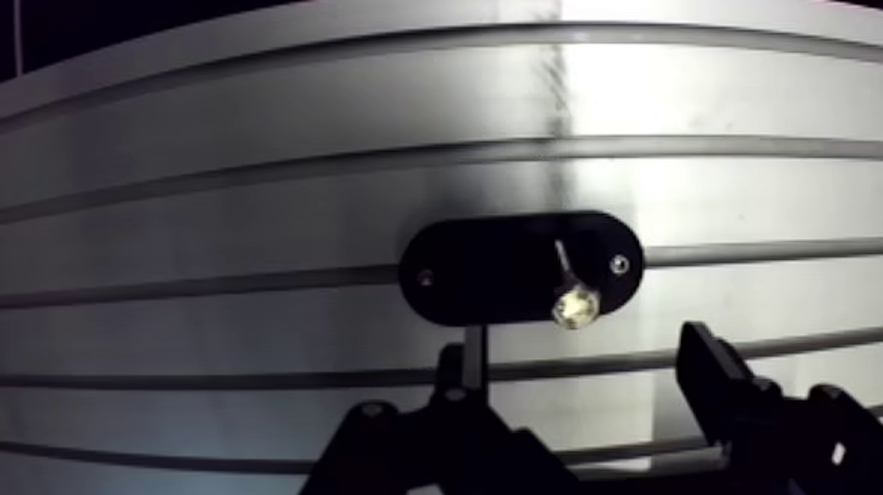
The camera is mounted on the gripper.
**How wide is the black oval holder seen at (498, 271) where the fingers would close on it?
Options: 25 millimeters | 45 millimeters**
45 millimeters

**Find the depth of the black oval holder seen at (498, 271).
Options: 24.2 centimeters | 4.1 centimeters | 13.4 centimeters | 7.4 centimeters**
24.2 centimeters

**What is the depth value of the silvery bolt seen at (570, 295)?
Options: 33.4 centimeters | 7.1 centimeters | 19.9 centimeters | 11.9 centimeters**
19.9 centimeters

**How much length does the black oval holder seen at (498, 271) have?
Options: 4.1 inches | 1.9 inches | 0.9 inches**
4.1 inches

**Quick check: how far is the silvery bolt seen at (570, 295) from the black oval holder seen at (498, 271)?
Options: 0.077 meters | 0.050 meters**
0.050 meters

